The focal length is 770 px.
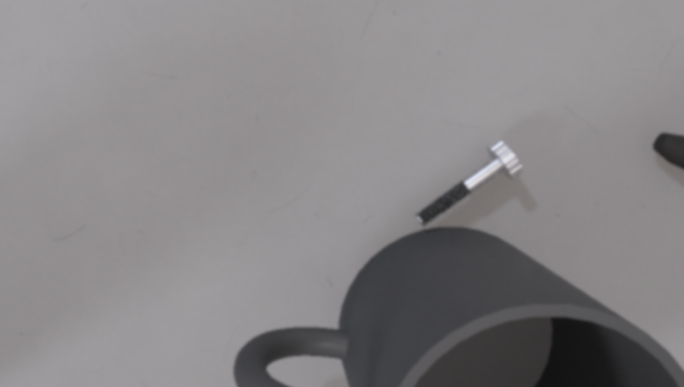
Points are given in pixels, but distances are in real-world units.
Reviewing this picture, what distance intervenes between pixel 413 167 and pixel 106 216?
112mm

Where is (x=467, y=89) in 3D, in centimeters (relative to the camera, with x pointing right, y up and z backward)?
(4.3, 3.6, -27.8)

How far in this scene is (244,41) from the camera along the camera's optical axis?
26.8cm

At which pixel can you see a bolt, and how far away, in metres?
(474, 180), 0.273 metres

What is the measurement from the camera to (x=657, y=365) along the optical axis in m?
0.201

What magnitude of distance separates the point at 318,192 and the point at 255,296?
0.146ft

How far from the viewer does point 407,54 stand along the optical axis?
27.4 centimetres

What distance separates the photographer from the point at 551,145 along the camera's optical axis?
0.932ft

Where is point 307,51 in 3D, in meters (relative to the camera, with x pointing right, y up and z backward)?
(-0.012, 0.050, -0.270)

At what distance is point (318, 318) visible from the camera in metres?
0.285

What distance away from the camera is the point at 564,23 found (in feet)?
0.913

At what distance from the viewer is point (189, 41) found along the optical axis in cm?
26.6

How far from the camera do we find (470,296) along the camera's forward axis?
0.666 ft
